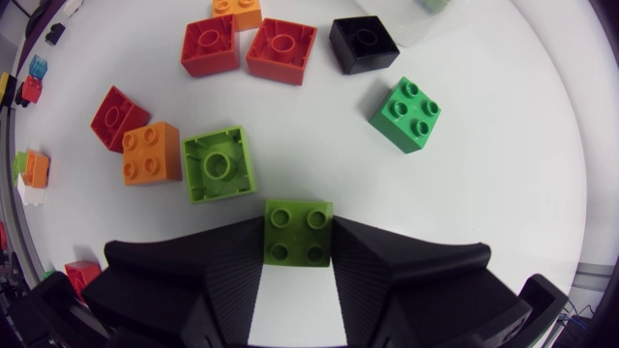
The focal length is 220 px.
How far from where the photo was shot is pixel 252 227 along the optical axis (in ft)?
0.253

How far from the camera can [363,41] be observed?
0.115m

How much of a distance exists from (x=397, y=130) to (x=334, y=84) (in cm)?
4.7

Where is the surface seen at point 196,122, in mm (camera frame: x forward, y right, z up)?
(120, -62, 24)

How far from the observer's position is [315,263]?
0.091m

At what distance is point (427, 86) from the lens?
0.436ft

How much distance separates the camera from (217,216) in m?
0.114

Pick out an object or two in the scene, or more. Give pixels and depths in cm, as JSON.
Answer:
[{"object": "orange four-stud brick", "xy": [151, 153], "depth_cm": 9.8}, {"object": "black brick", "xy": [365, 43], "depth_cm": 11.0}, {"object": "lime four-stud brick", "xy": [297, 227], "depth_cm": 9.4}, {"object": "green four-stud brick", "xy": [406, 114], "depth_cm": 10.5}]

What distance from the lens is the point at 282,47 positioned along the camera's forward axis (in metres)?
0.114

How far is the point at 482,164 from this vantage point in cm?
12.9

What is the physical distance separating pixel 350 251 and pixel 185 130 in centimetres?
11.1

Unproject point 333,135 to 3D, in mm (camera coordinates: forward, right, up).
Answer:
(123, 18, 15)

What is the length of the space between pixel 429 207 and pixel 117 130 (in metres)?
0.205

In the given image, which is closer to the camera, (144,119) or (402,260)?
(402,260)

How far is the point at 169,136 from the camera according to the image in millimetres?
105

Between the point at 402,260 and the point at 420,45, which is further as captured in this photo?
the point at 420,45

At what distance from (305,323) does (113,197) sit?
151 mm
